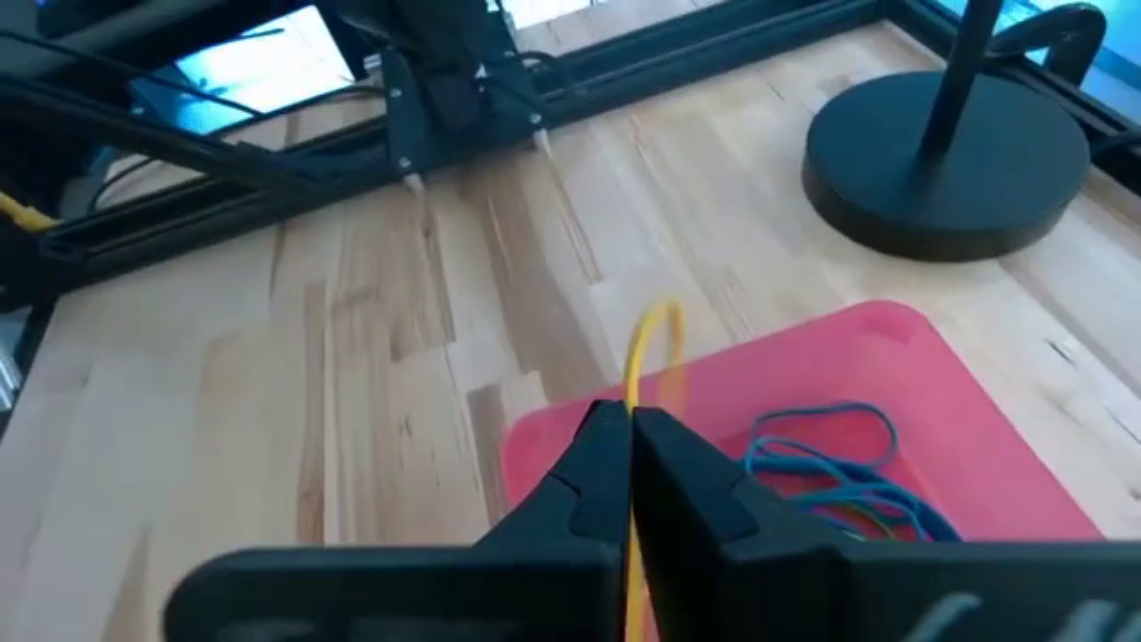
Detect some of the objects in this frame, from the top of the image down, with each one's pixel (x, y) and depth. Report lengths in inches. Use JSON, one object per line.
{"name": "black round stand base", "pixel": [1015, 159], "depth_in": 13.3}
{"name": "black metal frame", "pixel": [243, 189], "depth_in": 18.4}
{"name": "pink plastic tray", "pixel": [958, 450], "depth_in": 9.9}
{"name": "blue cable", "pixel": [863, 485], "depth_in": 9.9}

